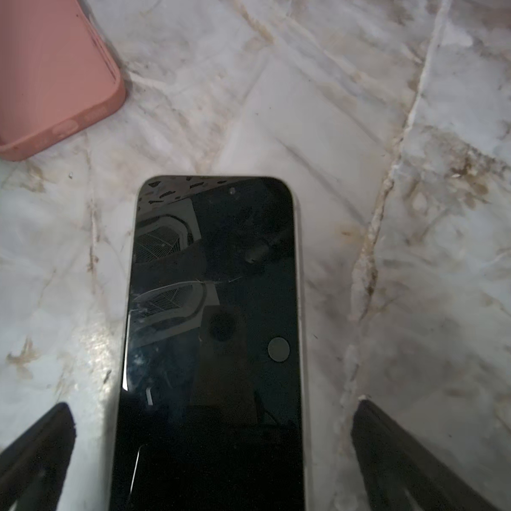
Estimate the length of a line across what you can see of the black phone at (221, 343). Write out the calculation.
True span ≈ 7.1 cm
Edge pixels: (122, 343), (299, 343)
Apparent span = 299 − 122 = 177 px
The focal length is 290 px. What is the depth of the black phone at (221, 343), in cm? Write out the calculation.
Distance from the camera = focal length × true span / apparent span = 290 × 7.1 / 177 = 11.6 cm
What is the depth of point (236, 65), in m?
0.159
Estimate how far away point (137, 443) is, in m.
0.107
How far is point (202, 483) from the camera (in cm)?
10.4
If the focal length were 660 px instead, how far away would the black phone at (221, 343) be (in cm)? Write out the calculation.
Distance from the camera = focal length × true span / apparent span = 660 × 7.1 / 177 = 26.5 cm
